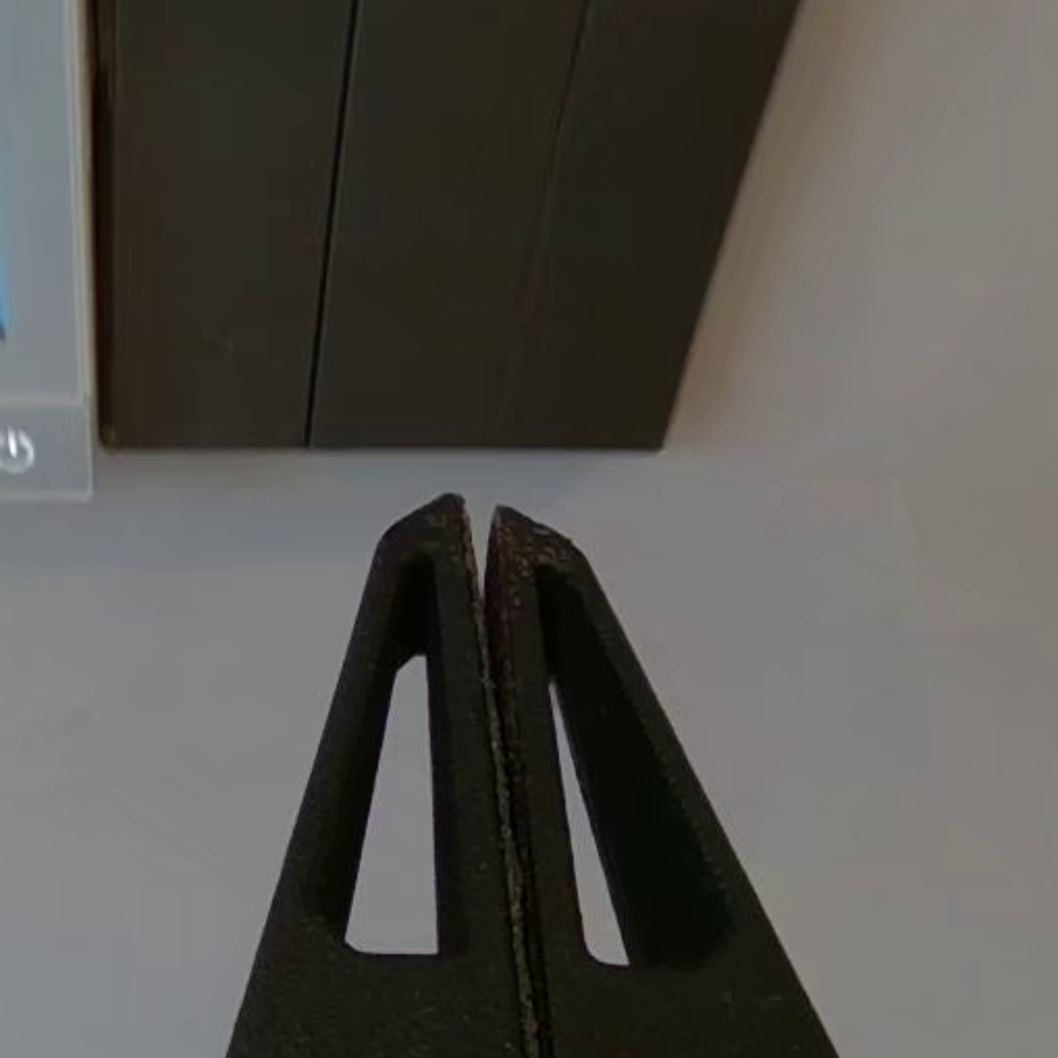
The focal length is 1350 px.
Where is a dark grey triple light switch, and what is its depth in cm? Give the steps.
Position in the image: (443, 19)
Opposite edges: (98, 137), (751, 137)
Span in pixels = 751 − 98 = 653 px
Actual span ≈ 8.4 cm
Distance from the camera = focal length × actual span ÷ span in pixels = 1350 × 8.4 ÷ 653 = 17.4 cm
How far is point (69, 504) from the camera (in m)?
0.20
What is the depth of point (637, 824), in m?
0.10
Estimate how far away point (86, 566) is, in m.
0.21
